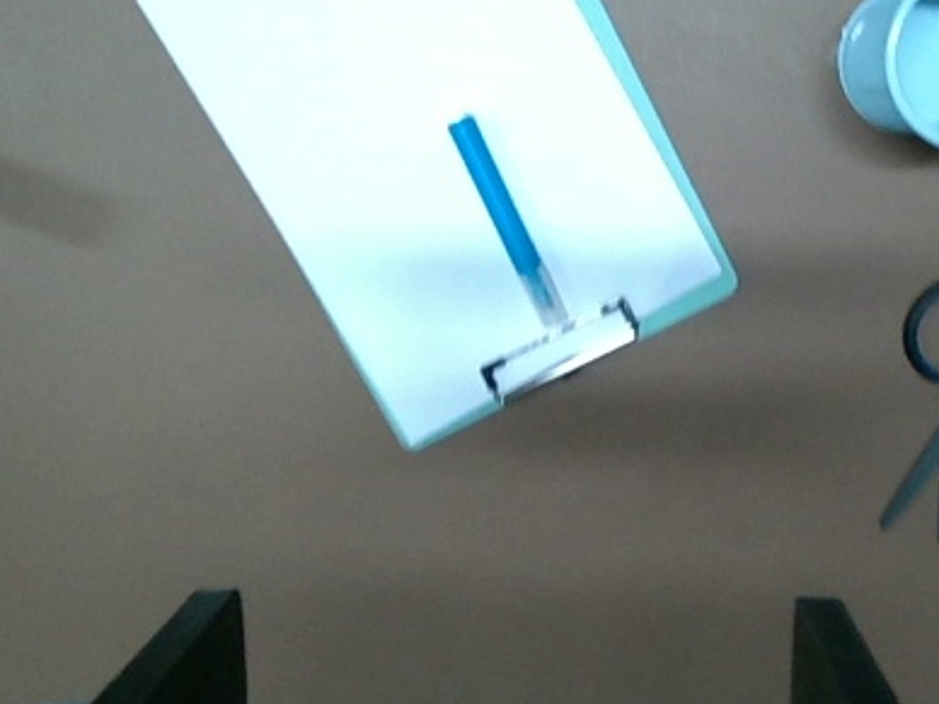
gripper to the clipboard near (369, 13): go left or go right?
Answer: Left
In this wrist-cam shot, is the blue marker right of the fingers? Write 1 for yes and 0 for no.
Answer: 0
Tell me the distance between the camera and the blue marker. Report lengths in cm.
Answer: 52.2 centimetres
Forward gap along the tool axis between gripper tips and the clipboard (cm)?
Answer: 37.5 centimetres
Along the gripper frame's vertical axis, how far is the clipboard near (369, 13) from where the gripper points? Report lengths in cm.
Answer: Up: 16.5 centimetres
